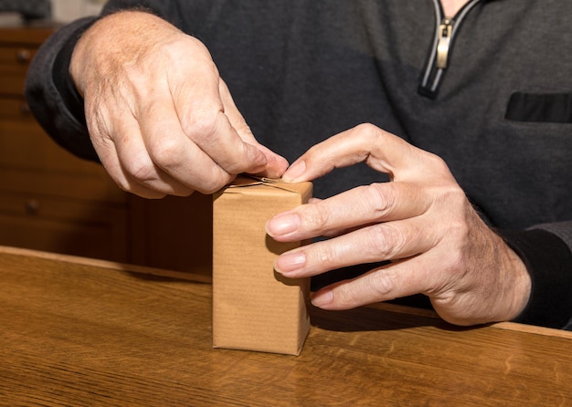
The cardboard box located at <253, 273> lies at roughly 74.4 centimetres from the camera.
The depth of pixel <203, 76> is 75.5 centimetres.
The range from the camera to pixel <243, 219> is 73.4 centimetres.
The distance from the camera to pixel <232, 179> is 75.5 centimetres.
In this image, the depth of pixel <181, 69> is roughly 75.8 centimetres.
